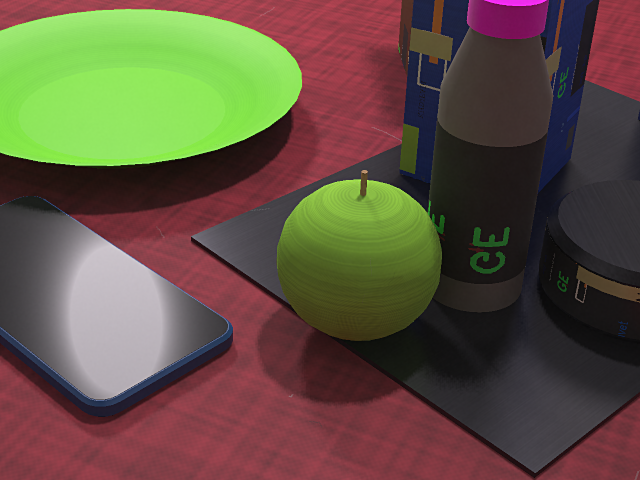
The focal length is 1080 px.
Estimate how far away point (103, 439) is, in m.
0.397
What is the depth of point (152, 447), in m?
0.394
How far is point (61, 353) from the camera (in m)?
0.424
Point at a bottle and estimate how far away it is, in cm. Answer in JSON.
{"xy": [490, 154], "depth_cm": 42.3}
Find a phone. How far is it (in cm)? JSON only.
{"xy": [95, 312], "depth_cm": 44.7}
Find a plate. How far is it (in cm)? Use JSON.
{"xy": [137, 87], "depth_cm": 63.7}
